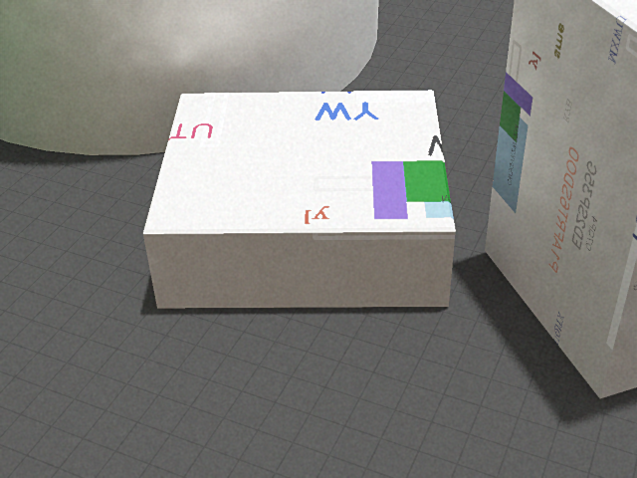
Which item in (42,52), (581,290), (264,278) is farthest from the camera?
(42,52)

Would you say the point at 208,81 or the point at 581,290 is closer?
the point at 581,290

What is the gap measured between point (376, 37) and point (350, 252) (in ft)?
0.551

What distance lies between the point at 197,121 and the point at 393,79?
10.6 centimetres

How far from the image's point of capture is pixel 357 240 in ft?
0.793

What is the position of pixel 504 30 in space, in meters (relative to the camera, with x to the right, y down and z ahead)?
(0.081, -0.091, 0.391)

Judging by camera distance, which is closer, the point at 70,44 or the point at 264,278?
the point at 264,278

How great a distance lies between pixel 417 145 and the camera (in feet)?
0.886

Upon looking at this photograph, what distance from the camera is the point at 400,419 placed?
0.226 meters

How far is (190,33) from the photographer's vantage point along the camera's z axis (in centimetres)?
29.7

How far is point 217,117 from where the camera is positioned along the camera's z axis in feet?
0.938

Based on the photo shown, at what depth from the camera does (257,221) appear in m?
0.243

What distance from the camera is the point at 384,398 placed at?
232mm

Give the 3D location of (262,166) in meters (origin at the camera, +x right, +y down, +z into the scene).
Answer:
(-0.017, -0.021, 0.264)

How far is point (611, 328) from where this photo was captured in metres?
0.216

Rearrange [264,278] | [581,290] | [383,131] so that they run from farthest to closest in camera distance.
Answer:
[383,131], [264,278], [581,290]

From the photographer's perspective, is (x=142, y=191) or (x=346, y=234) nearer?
(x=346, y=234)

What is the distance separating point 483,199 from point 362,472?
0.116m

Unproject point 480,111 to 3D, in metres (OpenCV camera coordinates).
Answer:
(0.061, -0.049, 0.340)

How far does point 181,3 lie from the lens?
11.39 inches

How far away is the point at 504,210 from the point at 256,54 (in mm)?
109

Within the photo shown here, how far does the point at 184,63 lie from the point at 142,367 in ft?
0.368
